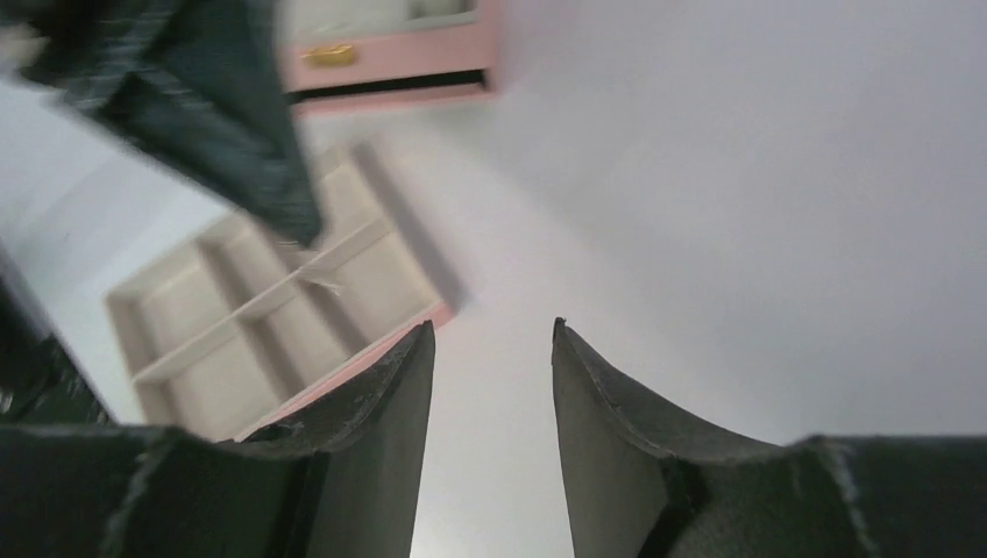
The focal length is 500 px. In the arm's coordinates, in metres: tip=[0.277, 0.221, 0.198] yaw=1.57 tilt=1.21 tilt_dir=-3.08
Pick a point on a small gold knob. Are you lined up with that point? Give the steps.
Small gold knob: at (338, 55)
Where the gripper would land, going straight down: (544, 393)
Error right in the picture ≈ -0.136 m
Error up in the picture ≈ 0.237 m
Picture right, in the arm's axes = (cos(yaw), sin(yaw)) = (cos(1.57), sin(1.57)) = (0.001, 1.000)
Picture up, in the arm's axes = (-sin(yaw), cos(yaw)) = (-1.000, 0.001)
Move = error right × picture right + error up × picture up = -0.136 × (0.001, 1.000) + 0.237 × (-1.000, 0.001) = (-0.237, -0.136) m
New position = tip + move = (0.277, 0.221) + (-0.237, -0.136) = (0.040, 0.085) m
Length of the move = √((-0.237)² + (-0.136)²) = 0.273 m
Lined up (within 0.02 m)? 0.273 ≥ 0.02, so no
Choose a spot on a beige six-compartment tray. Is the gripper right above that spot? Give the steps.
Beige six-compartment tray: at (255, 319)
Where the gripper would land, going straight down: (544, 393)
Error right in the picture ≈ -0.211 m
Error up in the picture ≈ 0.057 m
Picture right, in the arm's axes = (cos(yaw), sin(yaw)) = (cos(1.57), sin(1.57)) = (0.001, 1.000)
Picture up, in the arm's axes = (-sin(yaw), cos(yaw)) = (-1.000, 0.001)
Move = error right × picture right + error up × picture up = -0.211 × (0.001, 1.000) + 0.057 × (-1.000, 0.001) = (-0.057, -0.211) m
New position = tip + move = (0.277, 0.221) + (-0.057, -0.211) = (0.220, 0.010) m
Length of the move = √((-0.057)² + (-0.211)²) = 0.219 m
Lined up (within 0.02 m)? 0.219 ≥ 0.02, so no
